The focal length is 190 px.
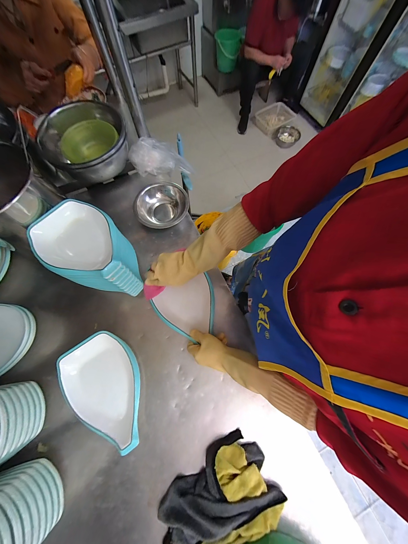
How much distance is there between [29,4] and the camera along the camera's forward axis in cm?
66.4

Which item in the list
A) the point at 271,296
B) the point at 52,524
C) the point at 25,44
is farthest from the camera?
the point at 25,44

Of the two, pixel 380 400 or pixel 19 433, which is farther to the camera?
pixel 19 433

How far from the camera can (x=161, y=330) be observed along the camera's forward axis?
514 mm

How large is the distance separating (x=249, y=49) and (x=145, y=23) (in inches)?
34.69

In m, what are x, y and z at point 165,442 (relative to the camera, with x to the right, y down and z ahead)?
(-0.090, 0.402, 0.441)

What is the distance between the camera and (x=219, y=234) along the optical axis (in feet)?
1.300

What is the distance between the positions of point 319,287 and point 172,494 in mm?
537

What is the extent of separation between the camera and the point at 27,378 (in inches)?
18.47

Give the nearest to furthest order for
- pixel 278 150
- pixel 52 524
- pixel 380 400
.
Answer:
1. pixel 380 400
2. pixel 52 524
3. pixel 278 150

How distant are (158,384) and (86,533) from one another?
30.1 cm

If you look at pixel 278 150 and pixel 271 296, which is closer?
pixel 271 296

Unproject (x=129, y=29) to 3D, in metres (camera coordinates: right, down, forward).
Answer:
(-0.580, -1.886, 1.462)

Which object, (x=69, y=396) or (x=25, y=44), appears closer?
(x=69, y=396)

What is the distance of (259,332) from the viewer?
31.0cm

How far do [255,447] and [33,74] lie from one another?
128.5 cm

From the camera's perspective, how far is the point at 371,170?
0.175 metres

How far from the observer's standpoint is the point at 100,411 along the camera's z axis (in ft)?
1.436

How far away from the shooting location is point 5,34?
67.3 centimetres

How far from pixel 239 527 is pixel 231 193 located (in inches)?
86.89

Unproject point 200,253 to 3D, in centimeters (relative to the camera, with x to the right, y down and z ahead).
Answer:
(-0.9, -4.1, 41.7)

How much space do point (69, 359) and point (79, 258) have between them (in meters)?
0.251

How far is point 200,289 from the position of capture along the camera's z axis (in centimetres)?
53.5
